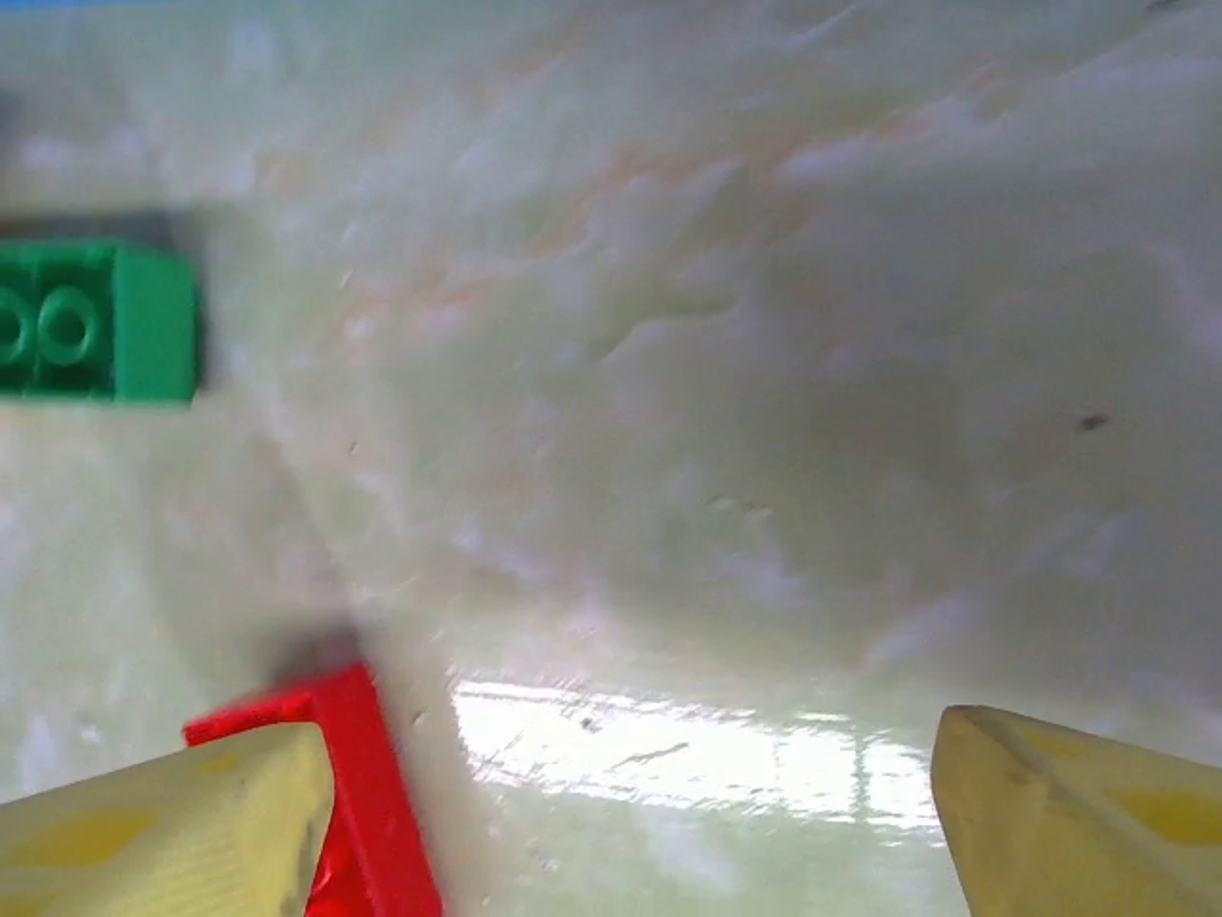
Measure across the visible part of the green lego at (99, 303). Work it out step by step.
Physical span ≈ 3.1 cm
Edge pixels: (99, 241), (99, 398)
Span in pixels = 398 - 241 = 157 px
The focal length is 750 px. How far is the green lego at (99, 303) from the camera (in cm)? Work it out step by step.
Distance = focal length × physical span / span in pixels = 750 × 3.1 / 157 = 14.8 cm
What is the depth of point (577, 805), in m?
0.154
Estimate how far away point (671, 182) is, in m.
0.144
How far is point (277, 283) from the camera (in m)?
0.163
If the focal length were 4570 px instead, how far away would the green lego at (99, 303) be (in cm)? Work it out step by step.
Distance = focal length × physical span / span in pixels = 4570 × 3.1 / 157 = 90.2 cm
